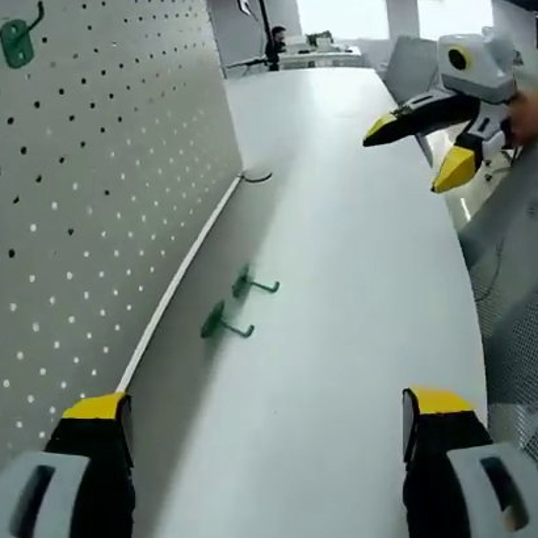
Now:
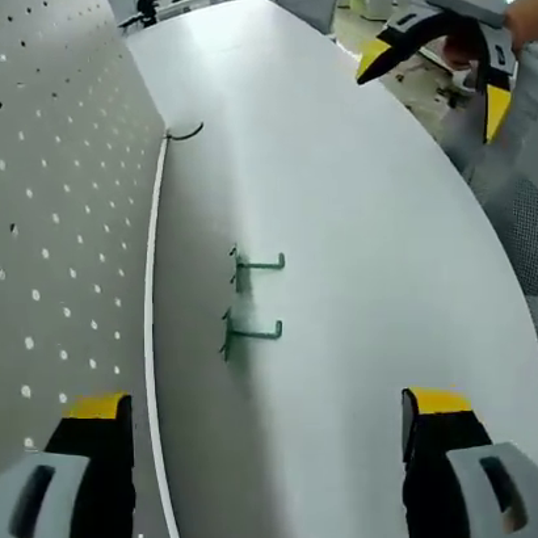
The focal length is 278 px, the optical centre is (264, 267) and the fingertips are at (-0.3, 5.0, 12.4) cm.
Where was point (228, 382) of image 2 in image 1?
[199, 352]
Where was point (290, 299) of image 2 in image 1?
[272, 315]
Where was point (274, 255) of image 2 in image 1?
[272, 281]
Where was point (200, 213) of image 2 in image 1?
[237, 239]
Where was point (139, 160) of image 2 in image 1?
[208, 188]
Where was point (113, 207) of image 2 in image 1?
[165, 224]
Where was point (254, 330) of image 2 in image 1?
[232, 324]
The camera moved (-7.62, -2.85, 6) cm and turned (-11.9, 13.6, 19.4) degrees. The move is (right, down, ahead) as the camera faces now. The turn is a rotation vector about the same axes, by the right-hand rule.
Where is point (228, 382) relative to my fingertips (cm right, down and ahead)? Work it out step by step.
In image 1: (199, 352)
Lens distortion: small
Without the rotation = (199, 352) rotated by (11.9, -13.6, -19.4) degrees = (155, 325)
Shift in x = 155 − 228 = -73 px
Pixels from centre = 155 − 264 = -109 px
Depth = (focal length × move right − pixels from centre × move ahead) ÷ shift = (278 × (-7.62) − (-109) × 6) ÷ (-73) = (-2118.36 − (-654)) ÷ (-73) = -1464.36 ÷ (-73) = 20.1 cm
Right of the camera ≈ -2.8 cm
Down from the camera ≈ 8.9 cm
Offset = (right, down, depth) − fingertips = (-2.8, 8.9, 20.1) − (-0.3, 5.0, 12.4) = (-2.5, 3.9, 7.7) cm
Is that point where the fingertips would close? no
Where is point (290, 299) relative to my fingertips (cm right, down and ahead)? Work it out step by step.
In image 1: (272, 315)
Lens distortion: small
Without the rotation = (272, 315) rotated by (11.9, -13.6, -19.4) degrees = (212, 264)
Shift in x = 212 − 290 = -78 px
Pixels from centre = 212 − 264 = -52 px
Depth = (focal length × move right − pixels from centre × move ahead) ÷ shift = (278 × (-7.62) − (-52) × 6) ÷ (-78) = (-2118.36 − (-312)) ÷ (-78) = -1806.36 ÷ (-78) = 23.2 cm
Right of the camera = (x − centre x) × depth ÷ focal length = (290 − 264) × 23.2 ÷ 278 = 2.2 cm
Down from the camera = (y − centre y) × depth ÷ focal length = (299 − 267) × 23.2 ÷ 278 = 2.7 cm
Offset = (right, down, depth) − fingertips = (2.2, 2.7, 23.2) − (-0.3, 5.0, 12.4) = (2.5, -2.3, 10.8) cm
Is that point where the fingertips would close? no
